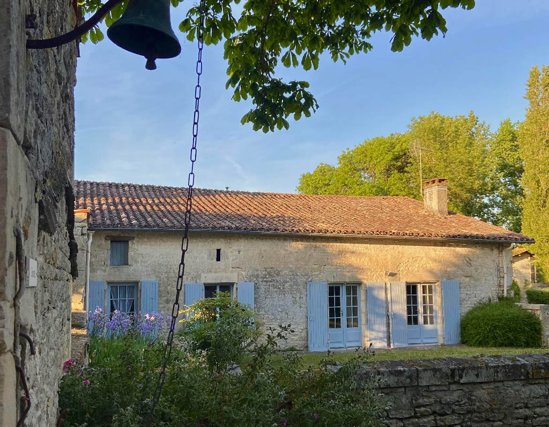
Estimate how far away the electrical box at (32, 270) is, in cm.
176.4
